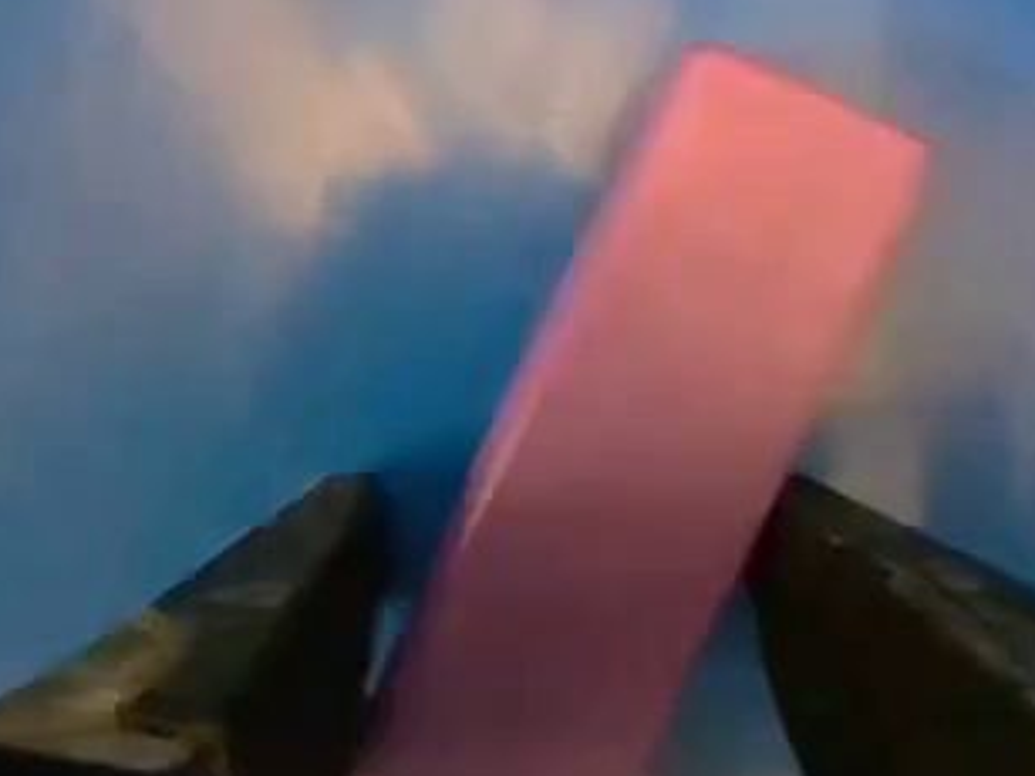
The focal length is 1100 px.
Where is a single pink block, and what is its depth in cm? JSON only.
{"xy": [652, 447], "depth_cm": 9.7}
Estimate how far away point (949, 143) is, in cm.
10.6
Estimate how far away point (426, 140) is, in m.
0.106
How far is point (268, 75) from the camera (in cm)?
10.6
